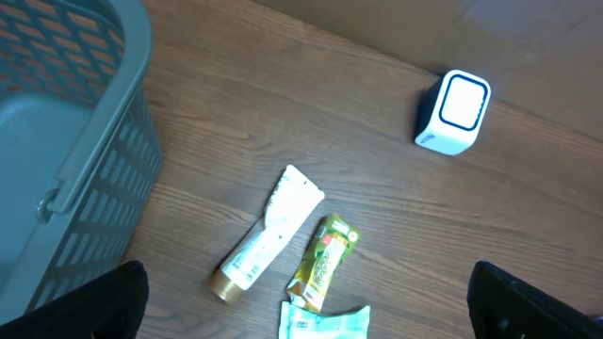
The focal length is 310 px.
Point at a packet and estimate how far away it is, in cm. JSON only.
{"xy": [335, 239], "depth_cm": 44.0}
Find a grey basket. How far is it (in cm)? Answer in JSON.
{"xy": [80, 149], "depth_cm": 19.0}
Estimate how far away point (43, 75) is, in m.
0.377
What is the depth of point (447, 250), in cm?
52.2
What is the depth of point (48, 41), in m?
0.300
